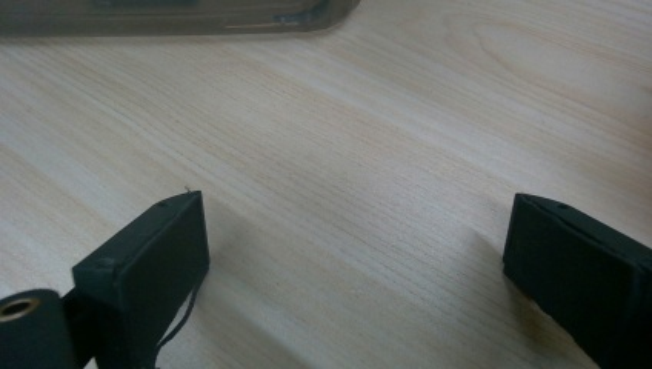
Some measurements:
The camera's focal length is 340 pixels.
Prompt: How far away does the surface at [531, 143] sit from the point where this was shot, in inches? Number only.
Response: 4.7

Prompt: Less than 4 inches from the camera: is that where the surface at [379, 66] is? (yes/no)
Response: no

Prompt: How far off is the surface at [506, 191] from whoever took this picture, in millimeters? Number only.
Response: 111

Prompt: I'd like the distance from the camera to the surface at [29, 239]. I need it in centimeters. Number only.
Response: 10.4

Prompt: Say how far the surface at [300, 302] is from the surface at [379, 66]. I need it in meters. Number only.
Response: 0.097

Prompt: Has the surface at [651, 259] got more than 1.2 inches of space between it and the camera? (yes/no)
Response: yes

